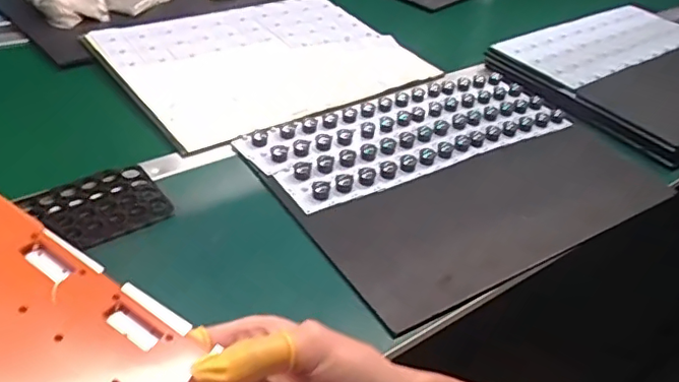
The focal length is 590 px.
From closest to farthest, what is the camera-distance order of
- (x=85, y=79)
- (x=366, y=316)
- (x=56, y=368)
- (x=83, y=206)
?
1. (x=56, y=368)
2. (x=366, y=316)
3. (x=83, y=206)
4. (x=85, y=79)

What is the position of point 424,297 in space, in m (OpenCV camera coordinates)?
(0.088, 0.110, 0.613)

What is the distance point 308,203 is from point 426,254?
0.494 feet

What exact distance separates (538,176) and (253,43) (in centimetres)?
50.7

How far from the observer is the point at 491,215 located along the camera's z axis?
724mm

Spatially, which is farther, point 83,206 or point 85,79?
point 85,79

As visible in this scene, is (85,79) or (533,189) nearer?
(533,189)

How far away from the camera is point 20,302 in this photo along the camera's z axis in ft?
0.925

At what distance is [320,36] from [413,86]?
0.220 m

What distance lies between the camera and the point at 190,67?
36.50 inches

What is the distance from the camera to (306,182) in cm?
71.3

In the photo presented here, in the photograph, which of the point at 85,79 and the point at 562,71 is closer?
the point at 85,79

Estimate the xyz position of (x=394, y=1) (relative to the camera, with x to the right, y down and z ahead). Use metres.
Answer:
(0.120, -0.410, 1.274)

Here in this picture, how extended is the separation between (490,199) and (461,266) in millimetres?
141

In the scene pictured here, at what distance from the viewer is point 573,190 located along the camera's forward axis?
78.8cm

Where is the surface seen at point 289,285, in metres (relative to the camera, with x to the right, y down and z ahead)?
(-0.057, 0.107, 0.663)

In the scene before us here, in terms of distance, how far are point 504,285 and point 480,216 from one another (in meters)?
0.106

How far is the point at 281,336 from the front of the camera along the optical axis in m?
0.290

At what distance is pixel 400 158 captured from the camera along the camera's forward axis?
77.0 centimetres

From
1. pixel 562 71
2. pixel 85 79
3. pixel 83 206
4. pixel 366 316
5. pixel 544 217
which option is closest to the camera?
pixel 366 316

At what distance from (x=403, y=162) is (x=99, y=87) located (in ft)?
1.508

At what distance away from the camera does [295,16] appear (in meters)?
1.092

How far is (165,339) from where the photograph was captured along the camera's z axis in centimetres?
29.0
